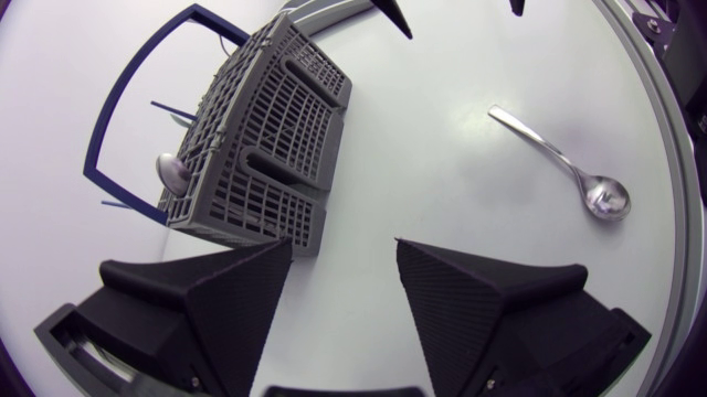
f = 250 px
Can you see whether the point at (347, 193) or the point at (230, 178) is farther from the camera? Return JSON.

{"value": "point at (347, 193)"}

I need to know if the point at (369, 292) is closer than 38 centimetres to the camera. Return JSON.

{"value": true}

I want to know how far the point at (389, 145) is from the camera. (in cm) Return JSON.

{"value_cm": 21.5}

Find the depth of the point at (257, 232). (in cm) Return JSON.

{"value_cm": 17.4}

